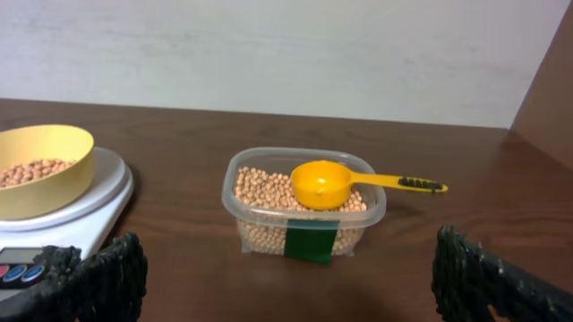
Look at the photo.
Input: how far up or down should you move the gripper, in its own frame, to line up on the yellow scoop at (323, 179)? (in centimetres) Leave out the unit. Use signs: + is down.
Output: 7.2
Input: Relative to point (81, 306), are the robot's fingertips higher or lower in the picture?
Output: Higher.
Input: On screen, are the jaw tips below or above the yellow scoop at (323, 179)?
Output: Below.
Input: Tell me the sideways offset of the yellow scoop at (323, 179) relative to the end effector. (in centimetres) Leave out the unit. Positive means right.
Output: 4.0
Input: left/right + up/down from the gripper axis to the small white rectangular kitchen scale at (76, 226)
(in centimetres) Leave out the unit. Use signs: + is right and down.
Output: [-20.2, 10.4]
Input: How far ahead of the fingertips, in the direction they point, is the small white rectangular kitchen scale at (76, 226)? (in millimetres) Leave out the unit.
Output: 154
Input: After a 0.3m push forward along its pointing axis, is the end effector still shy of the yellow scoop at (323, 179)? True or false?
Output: False.
